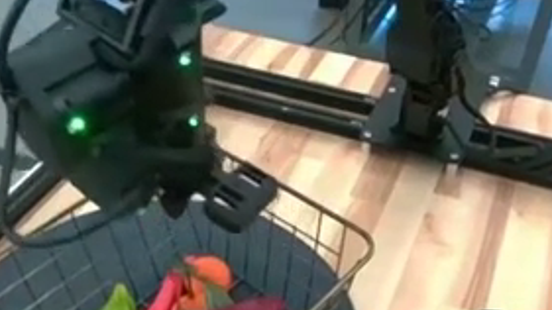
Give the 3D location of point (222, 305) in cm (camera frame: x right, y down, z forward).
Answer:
(-4.8, 13.6, 56.5)

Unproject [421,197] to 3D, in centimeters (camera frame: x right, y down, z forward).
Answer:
(16.7, 4.9, 72.9)

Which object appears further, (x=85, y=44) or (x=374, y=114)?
(x=374, y=114)

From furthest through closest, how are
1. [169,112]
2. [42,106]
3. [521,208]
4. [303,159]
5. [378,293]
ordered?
1. [303,159]
2. [521,208]
3. [378,293]
4. [169,112]
5. [42,106]

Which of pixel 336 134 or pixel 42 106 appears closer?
pixel 42 106

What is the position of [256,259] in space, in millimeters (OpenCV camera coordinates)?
(-20, 109, 651)

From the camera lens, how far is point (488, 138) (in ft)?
2.594

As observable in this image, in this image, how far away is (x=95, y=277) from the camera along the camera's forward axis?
62.8 centimetres

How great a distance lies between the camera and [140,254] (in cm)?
65.4

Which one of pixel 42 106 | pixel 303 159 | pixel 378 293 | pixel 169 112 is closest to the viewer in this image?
pixel 42 106

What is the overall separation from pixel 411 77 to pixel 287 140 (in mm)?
179

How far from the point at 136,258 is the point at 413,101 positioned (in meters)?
0.363

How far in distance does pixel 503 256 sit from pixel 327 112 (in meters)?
0.297

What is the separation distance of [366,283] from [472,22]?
243.9 centimetres

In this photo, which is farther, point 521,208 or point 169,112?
point 521,208

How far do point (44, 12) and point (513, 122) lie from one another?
2.374 meters

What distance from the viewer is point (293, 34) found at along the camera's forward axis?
2.799 metres

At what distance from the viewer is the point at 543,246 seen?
66.9 cm

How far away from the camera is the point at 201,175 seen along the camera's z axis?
0.485 m

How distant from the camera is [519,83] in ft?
7.548

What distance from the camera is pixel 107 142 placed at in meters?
0.410

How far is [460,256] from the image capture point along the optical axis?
0.656m

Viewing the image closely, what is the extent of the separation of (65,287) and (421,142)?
44.3 centimetres
